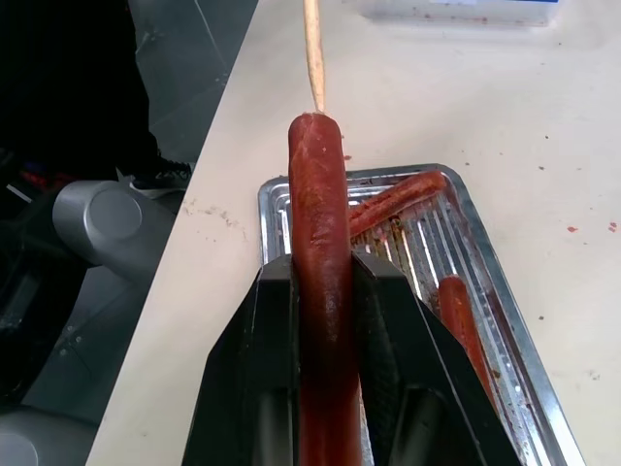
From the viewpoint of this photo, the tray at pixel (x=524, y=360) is 19.2 cm away.
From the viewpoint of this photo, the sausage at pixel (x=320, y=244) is 8.8 cm away.
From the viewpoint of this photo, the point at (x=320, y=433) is 8.2 cm away.
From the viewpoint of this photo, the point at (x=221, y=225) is 24.1 cm away.
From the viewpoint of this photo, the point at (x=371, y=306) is 7.4 cm away.
